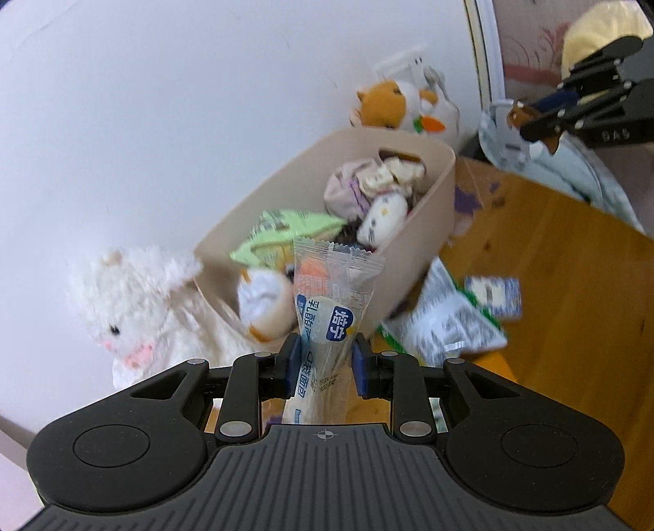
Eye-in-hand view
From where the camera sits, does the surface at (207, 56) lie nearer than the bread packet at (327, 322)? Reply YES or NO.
NO

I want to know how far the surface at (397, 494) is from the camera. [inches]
1.7in

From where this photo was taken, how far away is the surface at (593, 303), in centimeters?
26.8cm

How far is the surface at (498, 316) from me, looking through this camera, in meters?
0.288m

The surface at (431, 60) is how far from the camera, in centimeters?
47.2cm

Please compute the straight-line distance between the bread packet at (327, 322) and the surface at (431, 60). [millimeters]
599mm

